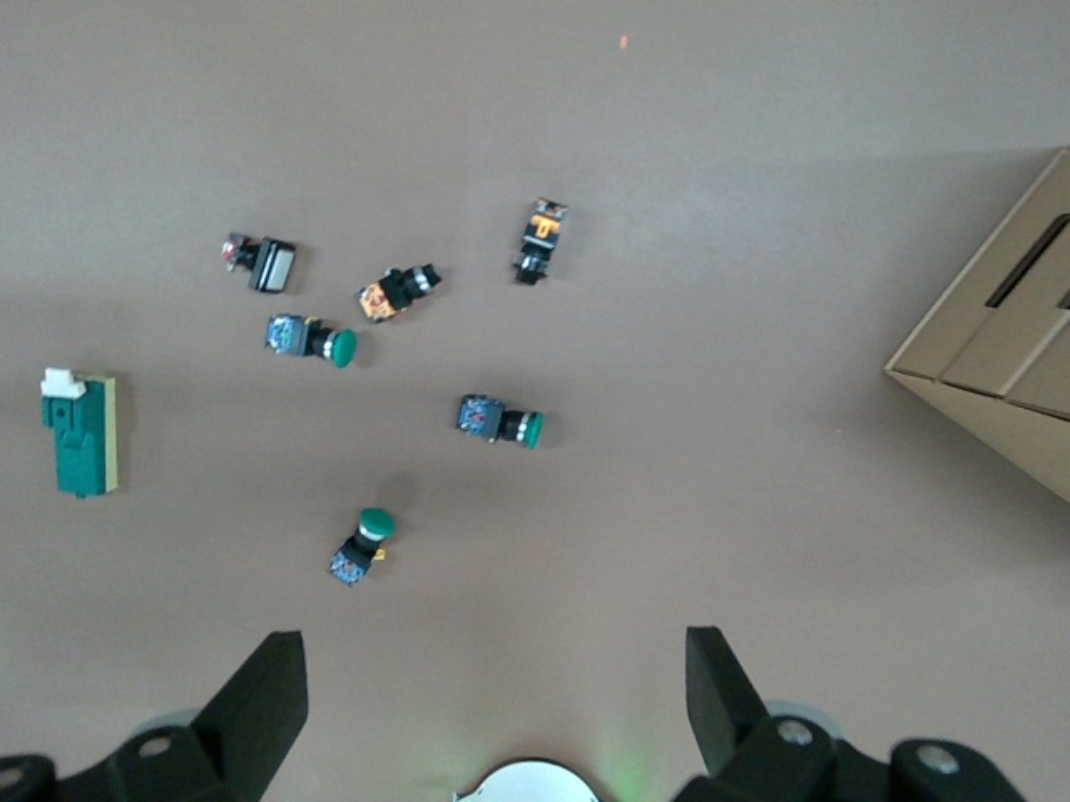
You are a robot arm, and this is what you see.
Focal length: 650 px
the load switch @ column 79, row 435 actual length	5.0 inches
